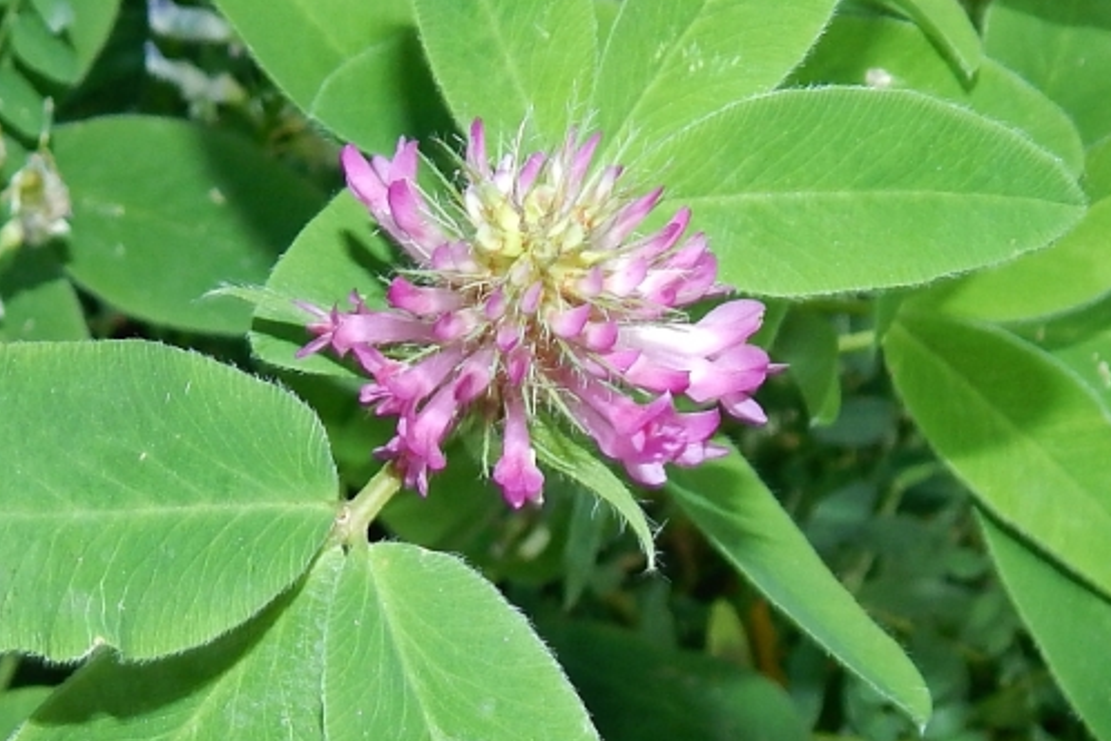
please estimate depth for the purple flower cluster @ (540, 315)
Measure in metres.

Roughly 0.188 m.

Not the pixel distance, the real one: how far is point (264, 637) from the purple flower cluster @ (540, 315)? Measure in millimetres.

It's about 28 mm.

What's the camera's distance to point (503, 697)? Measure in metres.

The camera is 0.185 m from point (503, 697).

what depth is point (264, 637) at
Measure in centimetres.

It's 19.2 cm away.

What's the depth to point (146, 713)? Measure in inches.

Close to 7.5 in.

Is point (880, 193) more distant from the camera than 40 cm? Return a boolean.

false

